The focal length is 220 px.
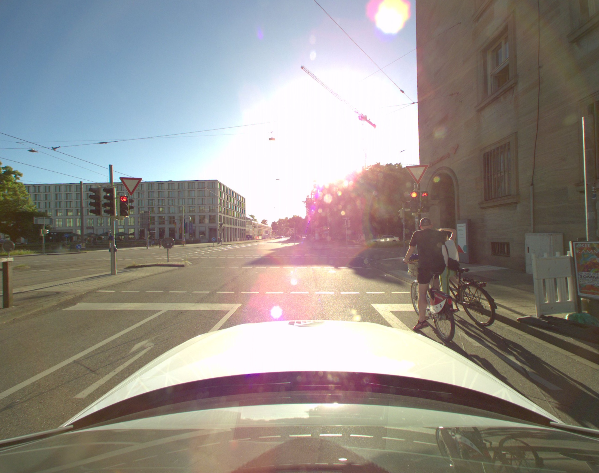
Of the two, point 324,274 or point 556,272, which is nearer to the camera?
point 556,272

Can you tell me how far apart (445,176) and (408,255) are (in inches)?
441

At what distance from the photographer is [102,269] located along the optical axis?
1143 cm

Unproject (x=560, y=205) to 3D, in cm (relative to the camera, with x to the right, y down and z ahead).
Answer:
(749, -85, 654)

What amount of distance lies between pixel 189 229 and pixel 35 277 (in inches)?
2828

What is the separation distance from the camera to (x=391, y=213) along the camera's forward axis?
42784mm

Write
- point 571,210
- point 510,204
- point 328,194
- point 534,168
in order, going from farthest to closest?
point 328,194, point 510,204, point 534,168, point 571,210

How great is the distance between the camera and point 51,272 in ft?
35.4

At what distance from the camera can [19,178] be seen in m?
42.8

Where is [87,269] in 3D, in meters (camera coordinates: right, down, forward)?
(-11.56, 1.80, 11.98)

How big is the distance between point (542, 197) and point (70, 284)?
1536cm

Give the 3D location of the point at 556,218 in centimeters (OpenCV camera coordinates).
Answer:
(749, -50, 663)

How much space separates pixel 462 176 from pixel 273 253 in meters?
14.1

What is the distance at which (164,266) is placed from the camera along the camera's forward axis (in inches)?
451

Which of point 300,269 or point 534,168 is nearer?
point 534,168

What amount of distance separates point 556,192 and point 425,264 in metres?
6.49

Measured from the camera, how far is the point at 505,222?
27.3ft

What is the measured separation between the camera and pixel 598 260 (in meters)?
3.41

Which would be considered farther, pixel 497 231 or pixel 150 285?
pixel 497 231

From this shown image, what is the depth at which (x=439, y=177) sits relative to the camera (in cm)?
1287

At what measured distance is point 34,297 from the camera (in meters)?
5.80

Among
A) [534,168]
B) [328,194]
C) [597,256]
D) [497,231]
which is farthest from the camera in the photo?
[328,194]

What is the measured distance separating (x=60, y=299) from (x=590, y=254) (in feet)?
34.9
